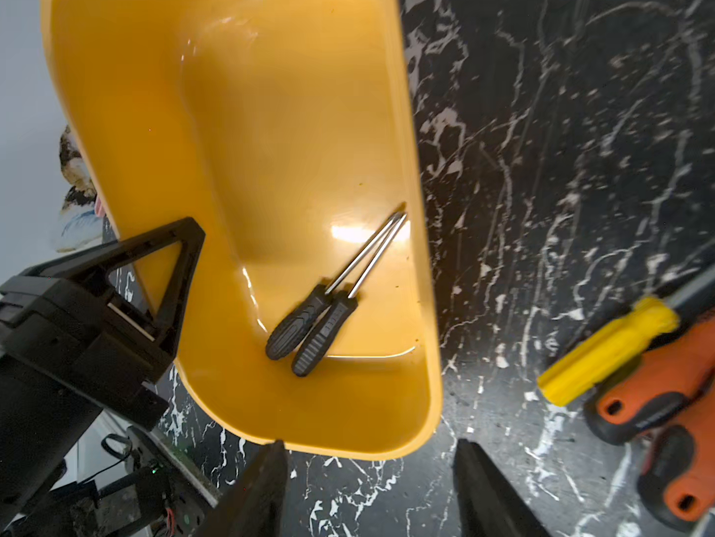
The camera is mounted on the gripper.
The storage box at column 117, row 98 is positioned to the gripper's left.
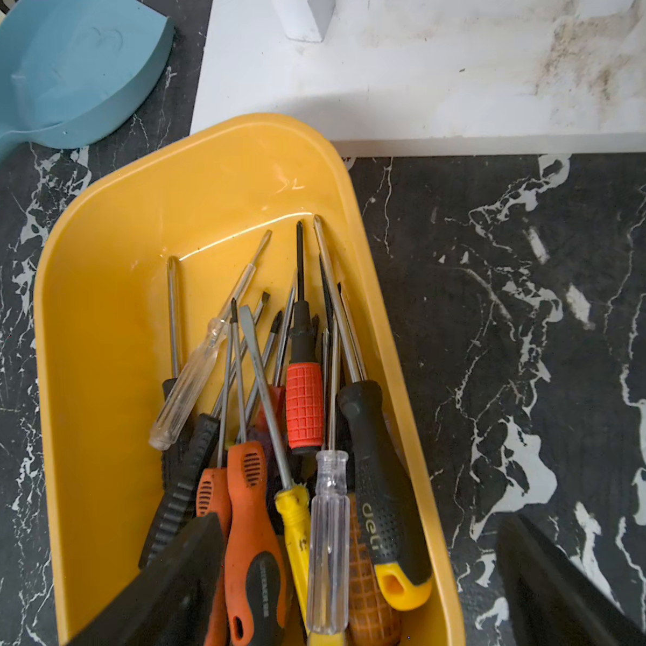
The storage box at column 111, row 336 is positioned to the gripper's left.
